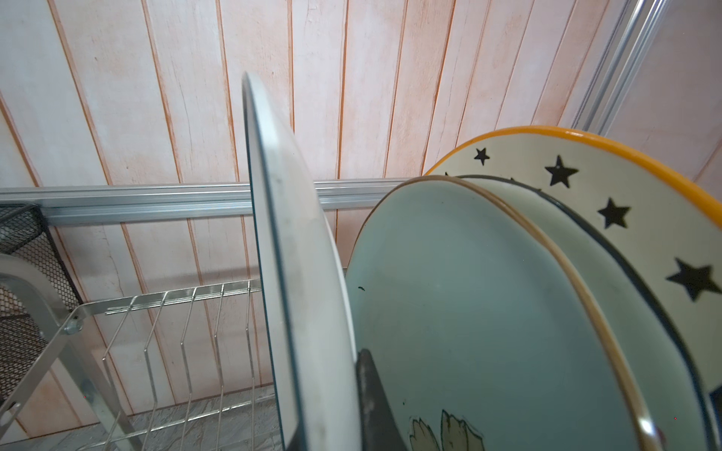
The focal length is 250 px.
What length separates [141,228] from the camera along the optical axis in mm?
332

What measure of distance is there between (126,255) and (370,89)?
391mm

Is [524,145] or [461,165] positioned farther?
[461,165]

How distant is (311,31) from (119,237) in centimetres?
34.5

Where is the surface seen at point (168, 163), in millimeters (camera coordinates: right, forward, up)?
(-220, 311, 68)

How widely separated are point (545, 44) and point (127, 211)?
60.2cm

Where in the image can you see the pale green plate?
[468, 312]

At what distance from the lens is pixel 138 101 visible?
279mm

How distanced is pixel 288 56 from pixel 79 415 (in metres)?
0.634

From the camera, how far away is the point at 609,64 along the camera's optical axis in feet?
1.293

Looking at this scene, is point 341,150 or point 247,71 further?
point 341,150

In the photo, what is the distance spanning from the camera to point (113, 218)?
0.929ft

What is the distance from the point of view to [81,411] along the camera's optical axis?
0.423 m

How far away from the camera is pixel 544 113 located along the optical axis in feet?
1.403

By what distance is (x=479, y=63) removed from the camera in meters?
0.365

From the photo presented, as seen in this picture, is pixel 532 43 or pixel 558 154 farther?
pixel 532 43

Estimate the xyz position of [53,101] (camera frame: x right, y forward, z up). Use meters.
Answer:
(-0.302, 0.259, 0.116)

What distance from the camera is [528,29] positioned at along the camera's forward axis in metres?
0.361
